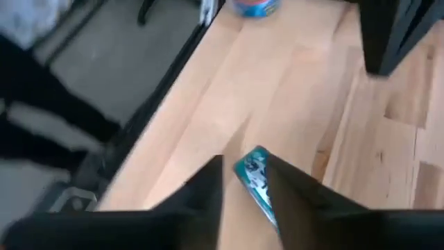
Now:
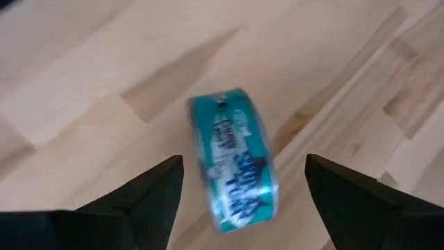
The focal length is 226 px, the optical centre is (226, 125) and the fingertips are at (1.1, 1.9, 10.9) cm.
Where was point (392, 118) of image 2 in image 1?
[396, 119]
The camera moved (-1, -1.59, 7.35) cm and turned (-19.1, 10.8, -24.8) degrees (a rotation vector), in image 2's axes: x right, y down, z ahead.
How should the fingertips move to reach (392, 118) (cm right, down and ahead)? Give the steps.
Match in image 1: (396, 119)
Lens distortion: small
With the camera's turn undone = (396, 119) rotated by (19.1, -10.8, 24.8) degrees = (343, 106)
Shift in x = 343 - 392 = -49 px
Pixels from centre = 343 - 226 = 117 px
Depth = (focal length * move right - pixels from centre * move ahead) / shift = (226 * (-1) - 117 * 7.35) / (-49) = (-226 - 859.95) / (-49) = -1085.95 / (-49) = 22.2 cm
Right of the camera ≈ 16.5 cm
Down from the camera ≈ -0.7 cm
From the fingertips = (right, down, depth) - fingertips = (16.5, -0.7, 22.2) - (1.1, 1.9, 10.9) = (15.4, -2.6, 11.3) cm
Would the fingertips close on that exact spot? no
